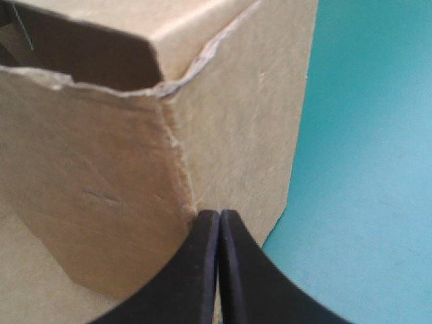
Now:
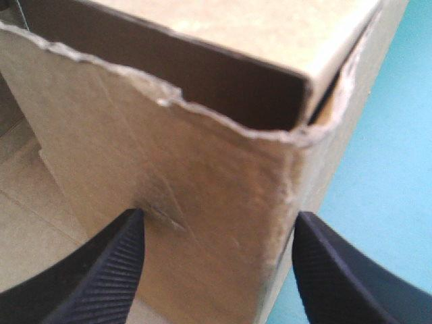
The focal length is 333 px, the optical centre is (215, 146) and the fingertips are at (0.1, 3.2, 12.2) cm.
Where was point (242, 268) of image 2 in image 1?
[171, 221]
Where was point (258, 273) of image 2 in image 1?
[182, 219]
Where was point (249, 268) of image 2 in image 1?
[175, 219]
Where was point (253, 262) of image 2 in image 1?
[176, 211]
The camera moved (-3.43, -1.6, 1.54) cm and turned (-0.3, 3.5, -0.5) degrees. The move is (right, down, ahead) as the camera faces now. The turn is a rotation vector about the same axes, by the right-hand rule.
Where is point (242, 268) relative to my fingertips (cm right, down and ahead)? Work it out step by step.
In image 1: (171, 221)
Lens distortion: small
Corrected for the turn = (171, 221) rotated by (0.3, -3.5, 0.5) degrees = (150, 219)
Shift in x = 150 − 242 = -92 px
Pixels from centre = 150 − 215 = -65 px
Depth = (focal length × move right − pixels from centre × move ahead) ÷ shift = (333 × (-3.43) − (-65) × 1.54) ÷ (-92) = (-1142.19 − (-100.1)) ÷ (-92) = -1042.09 ÷ (-92) = 11.3 cm
Right of the camera = (x − centre x) × depth ÷ focal length = (242 − 215) × 11.3 ÷ 333 = 0.9 cm
Down from the camera = (y − centre y) × depth ÷ focal length = (268 − 146) × 11.3 ÷ 333 = 4.1 cm
From the fingertips = (right, down, depth) − fingertips = (0.9, 4.1, 11.3) − (0.1, 3.2, 12.2) = (0.8, 0.9, -0.9) cm
Between the fingers? yes
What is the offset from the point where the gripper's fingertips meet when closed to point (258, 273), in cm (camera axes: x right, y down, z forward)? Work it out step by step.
In image 1: (182, 219)
Lens distortion: small
Corrected for the turn = (182, 219) rotated by (0.3, -3.5, 0.5) degrees = (161, 217)
Shift in x = 161 − 258 = -97 px
Pixels from centre = 161 − 215 = -54 px
Depth = (focal length × move right − pixels from centre × move ahead) ÷ shift = (333 × (-3.43) − (-54) × 1.54) ÷ (-97) = (-1142.19 − (-83.16)) ÷ (-97) = -1059.03 ÷ (-97) = 10.9 cm
Right of the camera = (x − centre x) × depth ÷ focal length = (258 − 215) × 10.9 ÷ 333 = 1.4 cm
Down from the camera = (y − centre y) × depth ÷ focal length = (273 − 146) × 10.9 ÷ 333 = 4.2 cm
From the fingertips = (right, down, depth) − fingertips = (1.4, 4.2, 10.9) − (0.1, 3.2, 12.2) = (1.3, 1.0, -1.3) cm
Between the fingers? yes
